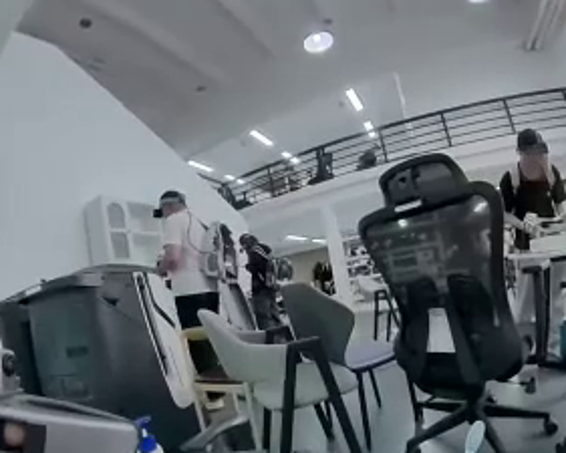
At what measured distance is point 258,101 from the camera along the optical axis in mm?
6560

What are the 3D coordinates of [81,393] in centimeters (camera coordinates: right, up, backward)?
(-90.0, -68.6, -104.1)

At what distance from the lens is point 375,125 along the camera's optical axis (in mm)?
6617

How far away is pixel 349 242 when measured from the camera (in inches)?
246.81

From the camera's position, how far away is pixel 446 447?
38.15 inches

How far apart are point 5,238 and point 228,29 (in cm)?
533.0

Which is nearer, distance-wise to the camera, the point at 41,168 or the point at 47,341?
the point at 47,341

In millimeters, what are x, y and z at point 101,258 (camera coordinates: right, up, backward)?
(-1620, -225, -2487)

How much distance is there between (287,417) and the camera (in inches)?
32.90

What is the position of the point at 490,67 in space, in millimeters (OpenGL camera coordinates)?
(3957, 3316, -5266)

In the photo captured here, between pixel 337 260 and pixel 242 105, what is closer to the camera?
pixel 337 260

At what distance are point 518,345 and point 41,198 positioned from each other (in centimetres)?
324.1

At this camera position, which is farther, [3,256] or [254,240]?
[254,240]

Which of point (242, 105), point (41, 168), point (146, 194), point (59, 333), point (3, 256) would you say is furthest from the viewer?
point (242, 105)

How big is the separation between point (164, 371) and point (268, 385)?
0.675 meters

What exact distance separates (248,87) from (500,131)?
16.273ft

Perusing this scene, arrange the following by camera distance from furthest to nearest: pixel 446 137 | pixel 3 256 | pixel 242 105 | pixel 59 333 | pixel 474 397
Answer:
pixel 242 105
pixel 446 137
pixel 3 256
pixel 59 333
pixel 474 397

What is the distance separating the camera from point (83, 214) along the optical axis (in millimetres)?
2600

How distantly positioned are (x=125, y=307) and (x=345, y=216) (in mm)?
5589

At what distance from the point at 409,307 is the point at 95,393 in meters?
1.374

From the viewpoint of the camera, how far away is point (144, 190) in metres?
3.431

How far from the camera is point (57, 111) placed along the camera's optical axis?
8.564 feet

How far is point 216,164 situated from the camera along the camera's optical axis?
23.493 feet
